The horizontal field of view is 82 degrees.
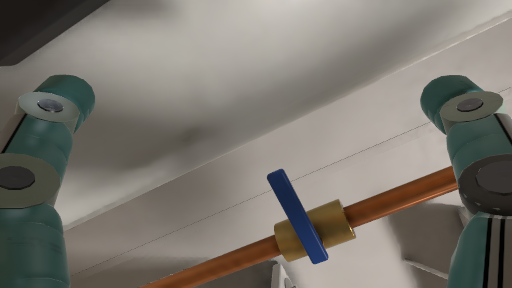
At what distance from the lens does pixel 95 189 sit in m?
0.36

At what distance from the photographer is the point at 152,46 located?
23.5 centimetres

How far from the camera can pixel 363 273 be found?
0.91 meters

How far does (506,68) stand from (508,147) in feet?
2.80

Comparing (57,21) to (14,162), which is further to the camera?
(57,21)

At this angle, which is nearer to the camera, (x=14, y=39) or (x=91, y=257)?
(x=14, y=39)

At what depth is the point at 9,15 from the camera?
197 millimetres

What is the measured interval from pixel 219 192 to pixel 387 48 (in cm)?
68.9

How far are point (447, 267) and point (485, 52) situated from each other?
0.60 meters

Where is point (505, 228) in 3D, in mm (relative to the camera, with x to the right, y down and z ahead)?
(47, 16, 56)

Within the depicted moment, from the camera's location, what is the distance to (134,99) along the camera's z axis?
0.27m

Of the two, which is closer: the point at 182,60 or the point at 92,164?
the point at 182,60

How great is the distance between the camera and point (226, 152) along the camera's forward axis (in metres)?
0.41

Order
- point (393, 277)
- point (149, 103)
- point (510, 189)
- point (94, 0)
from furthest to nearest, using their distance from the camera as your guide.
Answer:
point (393, 277)
point (149, 103)
point (94, 0)
point (510, 189)

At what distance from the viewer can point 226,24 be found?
231mm

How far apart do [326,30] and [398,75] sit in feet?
1.90

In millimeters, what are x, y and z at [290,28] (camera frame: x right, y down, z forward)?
(28, -94, 240)

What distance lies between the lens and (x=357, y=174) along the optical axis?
82.4 centimetres

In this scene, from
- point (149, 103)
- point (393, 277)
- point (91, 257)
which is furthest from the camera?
point (91, 257)

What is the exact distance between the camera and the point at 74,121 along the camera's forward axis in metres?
0.09

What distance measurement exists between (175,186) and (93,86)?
0.68 m

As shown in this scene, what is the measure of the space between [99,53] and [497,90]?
2.851ft

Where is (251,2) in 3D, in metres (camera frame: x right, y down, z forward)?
(-0.003, -0.106, 0.222)
